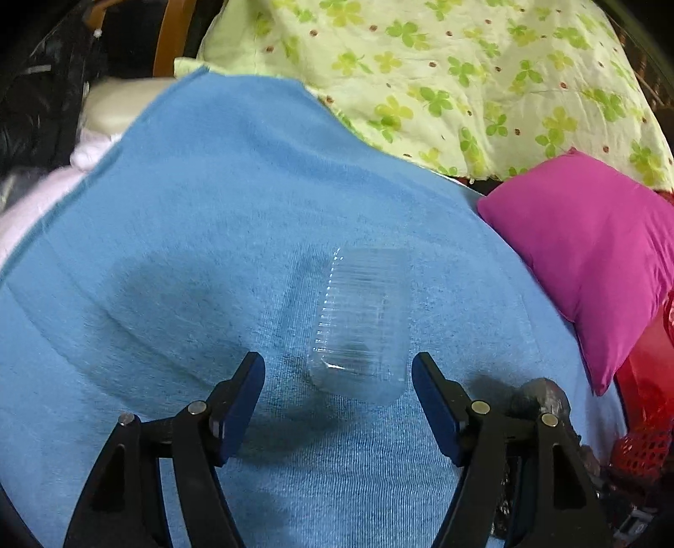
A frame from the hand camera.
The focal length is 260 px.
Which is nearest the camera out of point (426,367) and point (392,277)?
Point (426,367)
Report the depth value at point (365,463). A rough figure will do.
About 0.11 m
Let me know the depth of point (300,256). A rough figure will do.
About 0.19 m
